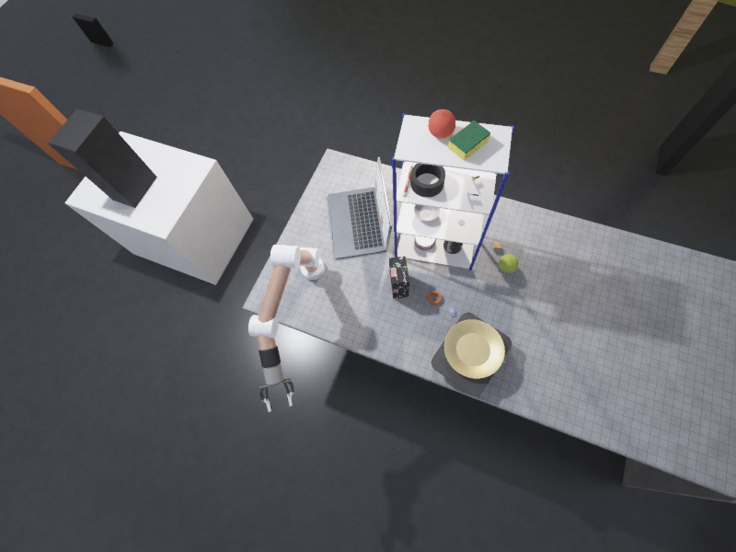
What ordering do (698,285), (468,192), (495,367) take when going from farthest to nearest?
(698,285) > (495,367) > (468,192)

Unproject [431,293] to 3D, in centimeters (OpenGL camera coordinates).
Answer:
(24.0, -6.7, -153.5)

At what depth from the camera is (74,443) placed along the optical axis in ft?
6.96

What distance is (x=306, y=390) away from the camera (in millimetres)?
2143

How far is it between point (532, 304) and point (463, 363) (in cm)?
37.2

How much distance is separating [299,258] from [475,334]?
0.65 m

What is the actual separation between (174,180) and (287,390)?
4.241 feet

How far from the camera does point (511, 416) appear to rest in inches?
79.61

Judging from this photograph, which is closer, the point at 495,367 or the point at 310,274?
the point at 495,367

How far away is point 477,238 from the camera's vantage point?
1.41 metres

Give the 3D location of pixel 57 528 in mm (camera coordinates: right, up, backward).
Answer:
(-1496, -1217, -1972)

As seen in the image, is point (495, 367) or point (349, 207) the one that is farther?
point (349, 207)

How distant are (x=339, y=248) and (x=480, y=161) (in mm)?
737

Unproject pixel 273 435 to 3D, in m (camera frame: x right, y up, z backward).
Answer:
(-0.476, -0.806, -2.067)

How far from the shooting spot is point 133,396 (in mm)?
2198

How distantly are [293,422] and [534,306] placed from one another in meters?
1.31

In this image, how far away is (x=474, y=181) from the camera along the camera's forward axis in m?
1.26

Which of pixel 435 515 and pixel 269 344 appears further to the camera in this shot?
pixel 435 515

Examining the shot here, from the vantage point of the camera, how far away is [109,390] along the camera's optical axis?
222.0 centimetres

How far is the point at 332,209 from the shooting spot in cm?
171.9

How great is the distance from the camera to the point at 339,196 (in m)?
1.74

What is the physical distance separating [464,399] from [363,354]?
843mm

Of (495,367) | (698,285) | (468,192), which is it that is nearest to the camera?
(468,192)
